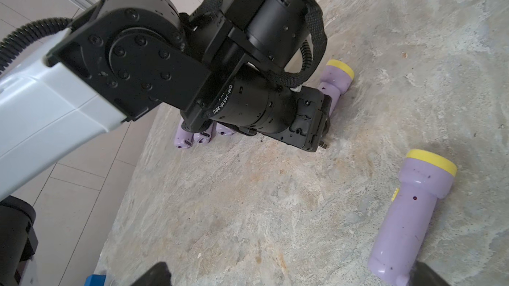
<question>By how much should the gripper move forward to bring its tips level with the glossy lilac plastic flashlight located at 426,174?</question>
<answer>5.2 in</answer>
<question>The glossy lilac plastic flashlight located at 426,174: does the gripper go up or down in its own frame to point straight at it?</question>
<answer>down</answer>
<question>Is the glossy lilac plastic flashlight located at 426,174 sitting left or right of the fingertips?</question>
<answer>right</answer>
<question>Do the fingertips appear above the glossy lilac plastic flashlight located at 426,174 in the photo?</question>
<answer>no</answer>
